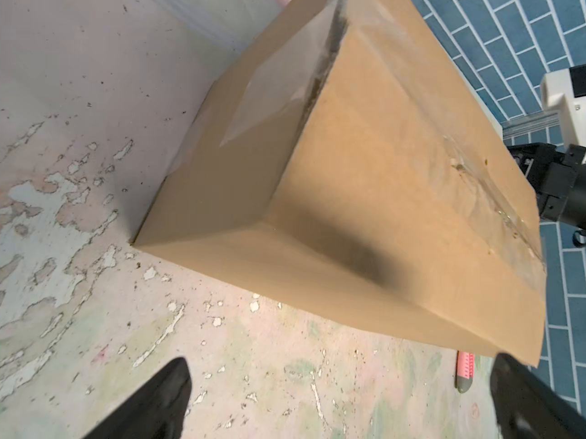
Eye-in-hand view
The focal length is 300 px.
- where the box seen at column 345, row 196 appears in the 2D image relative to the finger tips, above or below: above
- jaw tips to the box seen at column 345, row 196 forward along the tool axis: 1.0 inches
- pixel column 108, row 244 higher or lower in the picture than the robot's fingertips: higher
